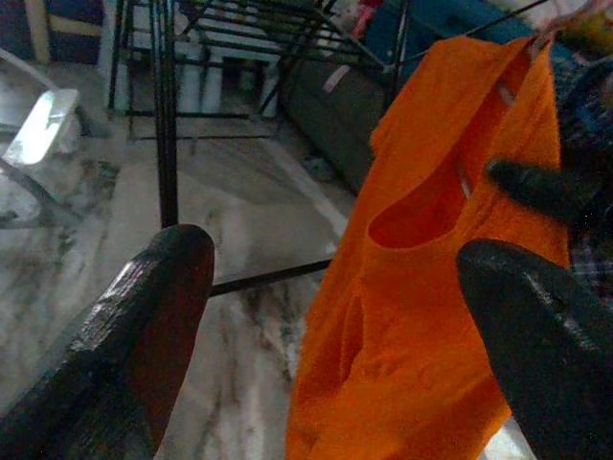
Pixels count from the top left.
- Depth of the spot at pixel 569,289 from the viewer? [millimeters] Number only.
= 71
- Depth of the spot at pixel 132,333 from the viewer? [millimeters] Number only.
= 60
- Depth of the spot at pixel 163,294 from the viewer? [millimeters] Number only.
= 69
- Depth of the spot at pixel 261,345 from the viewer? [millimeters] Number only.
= 910
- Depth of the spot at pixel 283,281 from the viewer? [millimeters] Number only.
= 1059
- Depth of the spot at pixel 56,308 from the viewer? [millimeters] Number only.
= 806
